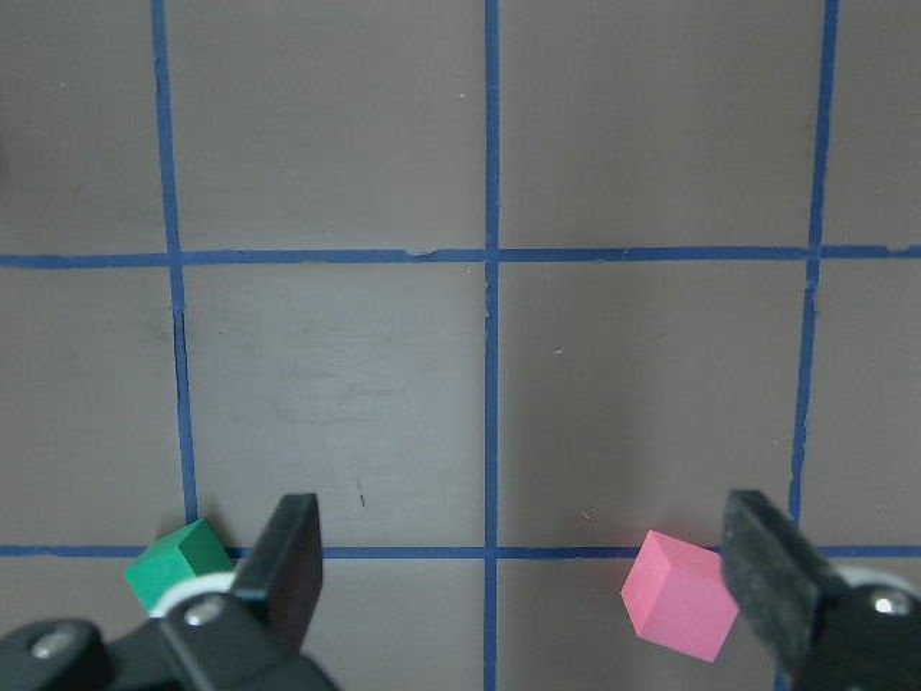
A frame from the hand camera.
[INFO] estimated width of the pink cube @ <679, 603>: 8.5 cm.
[INFO] depth of the pink cube @ <679, 603>: 47.2 cm.
[INFO] the green cube @ <190, 553> range from camera: 49.4 cm.
